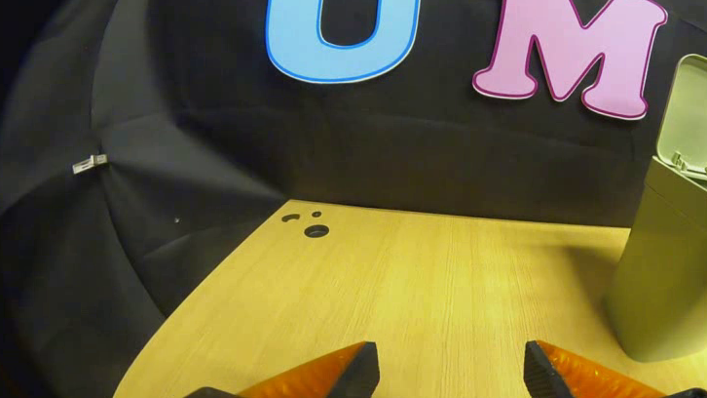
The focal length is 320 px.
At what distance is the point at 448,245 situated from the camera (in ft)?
1.962

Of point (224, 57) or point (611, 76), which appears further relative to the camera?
point (224, 57)

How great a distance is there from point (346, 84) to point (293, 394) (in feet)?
1.820

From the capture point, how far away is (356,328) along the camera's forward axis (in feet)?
1.363

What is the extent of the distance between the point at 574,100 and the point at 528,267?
0.372 metres

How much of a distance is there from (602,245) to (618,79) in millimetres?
425

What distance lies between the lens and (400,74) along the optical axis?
516 mm

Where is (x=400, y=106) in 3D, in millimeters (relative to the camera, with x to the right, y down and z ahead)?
(79, -194, 552)

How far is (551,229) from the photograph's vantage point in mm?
613

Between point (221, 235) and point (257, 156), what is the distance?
0.265 m

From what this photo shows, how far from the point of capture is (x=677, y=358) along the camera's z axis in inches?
8.09

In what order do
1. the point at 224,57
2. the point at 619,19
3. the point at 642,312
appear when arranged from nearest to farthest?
the point at 642,312 < the point at 619,19 < the point at 224,57

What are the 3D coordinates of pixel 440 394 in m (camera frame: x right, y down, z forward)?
(0.083, 0.262, 0.292)

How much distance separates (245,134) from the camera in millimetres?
673

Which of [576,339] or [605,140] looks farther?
[605,140]

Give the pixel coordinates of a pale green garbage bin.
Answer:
(693,269)

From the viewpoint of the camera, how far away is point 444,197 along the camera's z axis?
0.645m

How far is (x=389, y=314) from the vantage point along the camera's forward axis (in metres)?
0.437

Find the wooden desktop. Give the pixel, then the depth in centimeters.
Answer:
(436, 298), 46.0 centimeters
